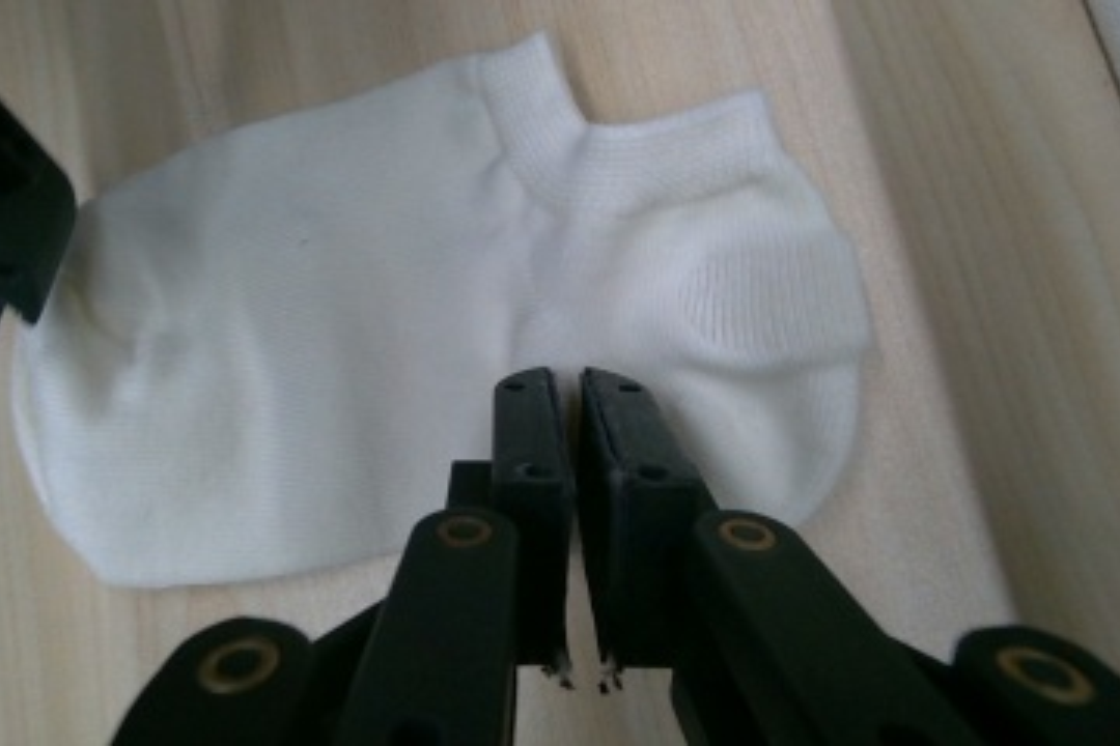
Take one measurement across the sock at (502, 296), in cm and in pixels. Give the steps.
Actual size ≈ 15.9 cm
Endpoints: (12, 348), (854, 260)
Size in pixels = √((854 − 12)² + (348 − 260)²) = 847 px
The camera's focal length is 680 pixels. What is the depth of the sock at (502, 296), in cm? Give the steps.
Depth = focal length × actual size / size in pixels = 680 × 15.9 / 847 = 12.8 cm
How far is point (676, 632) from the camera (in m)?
0.073
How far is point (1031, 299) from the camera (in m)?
0.109
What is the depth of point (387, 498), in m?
0.121
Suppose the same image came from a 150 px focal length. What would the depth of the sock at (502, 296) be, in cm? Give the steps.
Depth = focal length × actual size / size in pixels = 150 × 15.9 / 847 = 2.8 cm
